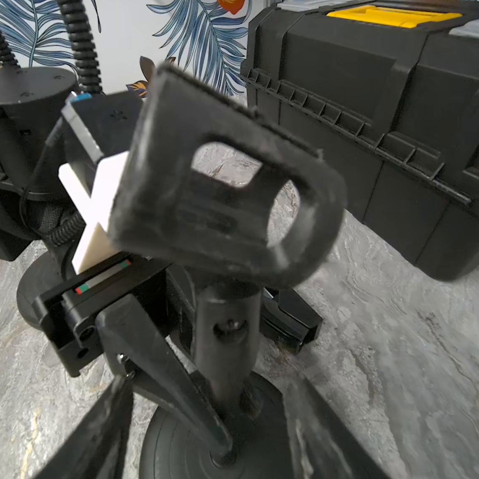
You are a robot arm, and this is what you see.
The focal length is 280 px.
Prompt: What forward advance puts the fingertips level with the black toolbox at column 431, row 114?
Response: approximately 18.5 centimetres

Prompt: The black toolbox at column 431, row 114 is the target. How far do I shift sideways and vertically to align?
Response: 17.9 centimetres to the right; 6.4 centimetres up

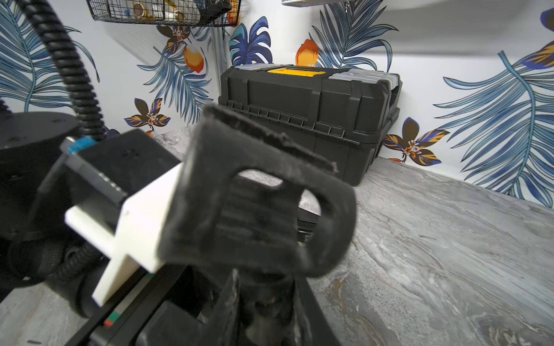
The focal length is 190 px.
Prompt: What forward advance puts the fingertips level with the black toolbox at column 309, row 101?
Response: approximately 33.0 centimetres

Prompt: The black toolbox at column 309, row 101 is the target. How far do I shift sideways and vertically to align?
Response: 7.6 centimetres to the right; 3.0 centimetres up

